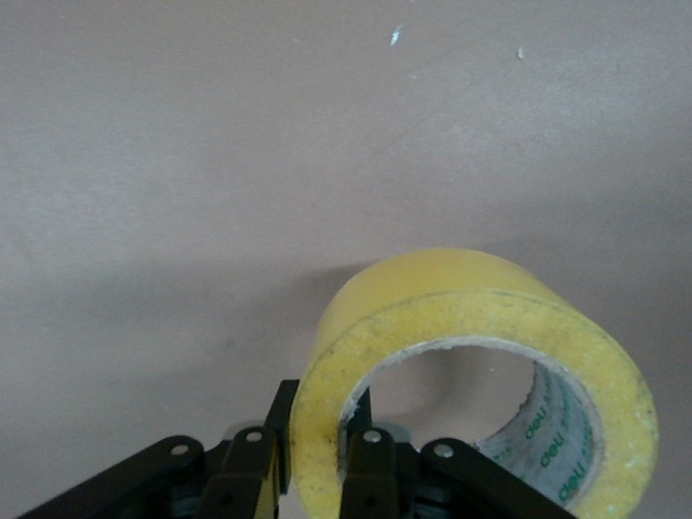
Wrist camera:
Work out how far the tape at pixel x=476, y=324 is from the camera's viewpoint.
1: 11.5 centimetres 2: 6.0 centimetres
1: 11.5 centimetres
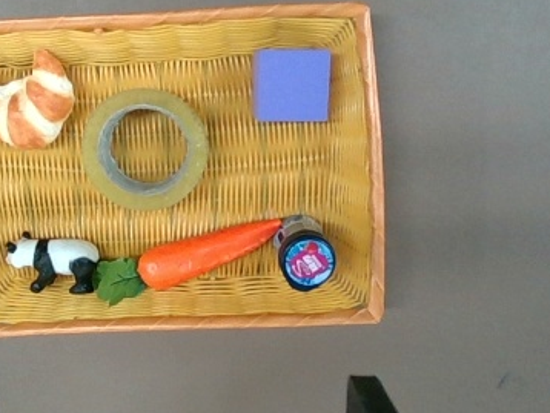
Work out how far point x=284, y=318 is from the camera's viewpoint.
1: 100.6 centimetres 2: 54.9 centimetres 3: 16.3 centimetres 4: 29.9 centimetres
2: 54.9 centimetres
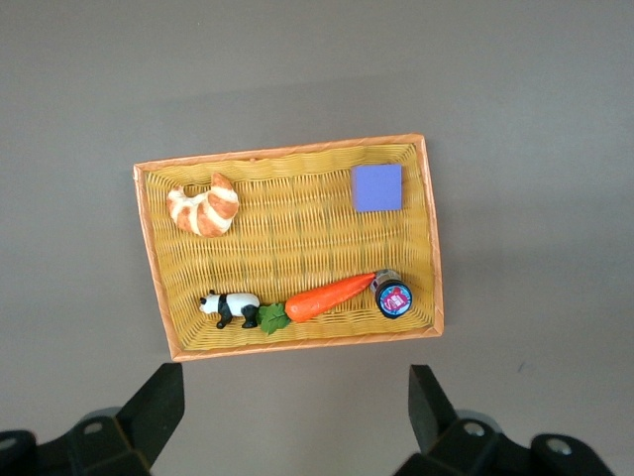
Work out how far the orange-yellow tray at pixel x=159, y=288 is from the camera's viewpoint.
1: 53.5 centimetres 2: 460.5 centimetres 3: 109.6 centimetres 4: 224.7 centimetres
1: 53.5 centimetres
